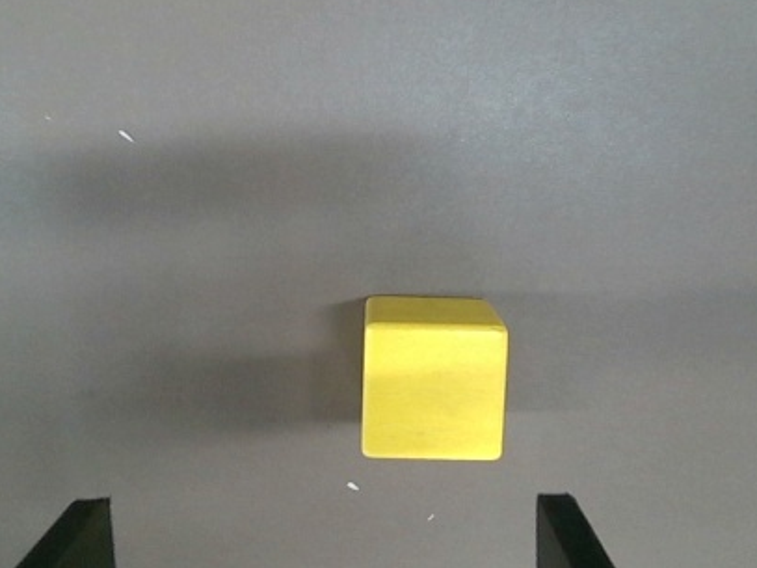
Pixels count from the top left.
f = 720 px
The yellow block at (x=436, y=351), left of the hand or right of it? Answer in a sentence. In this image, the yellow block at (x=436, y=351) sits on the gripper's right.
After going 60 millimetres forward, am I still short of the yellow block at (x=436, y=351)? yes
